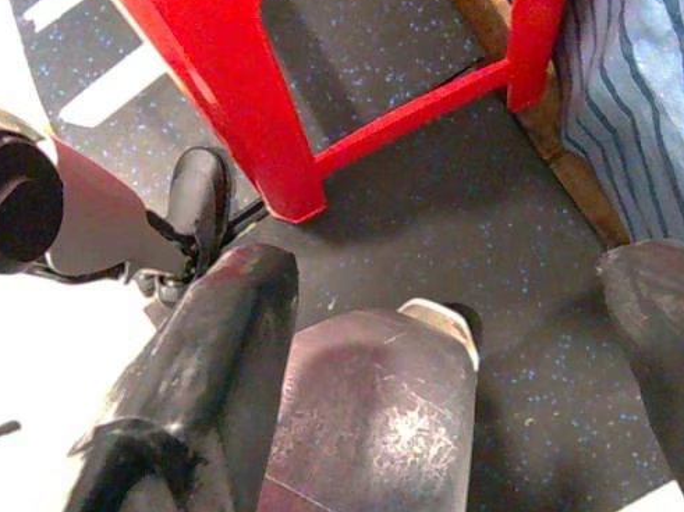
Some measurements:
Input: Which is the more faraway one, the point at (29,394) or the point at (555,227)?
(A) the point at (555,227)
(B) the point at (29,394)
Output: B
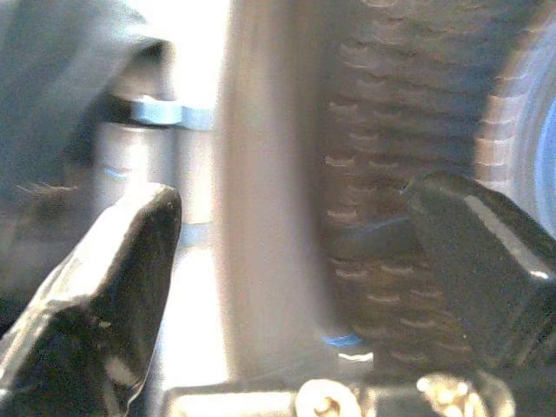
Input: Which is the more faraway one, the point at (149,343) or the point at (231,215)?
(A) the point at (149,343)
(B) the point at (231,215)
Output: B
